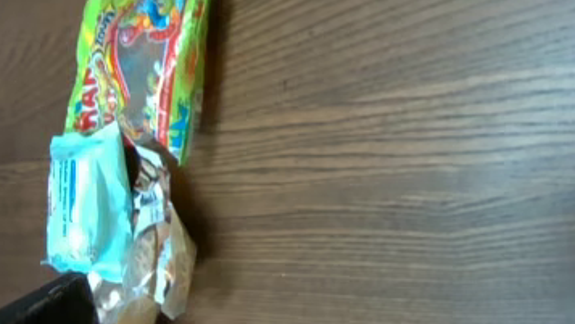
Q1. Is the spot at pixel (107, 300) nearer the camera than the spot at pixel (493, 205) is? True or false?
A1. false

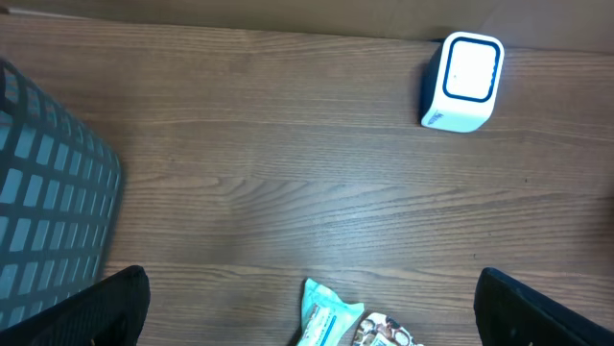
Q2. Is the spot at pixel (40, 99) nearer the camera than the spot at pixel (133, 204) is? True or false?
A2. true

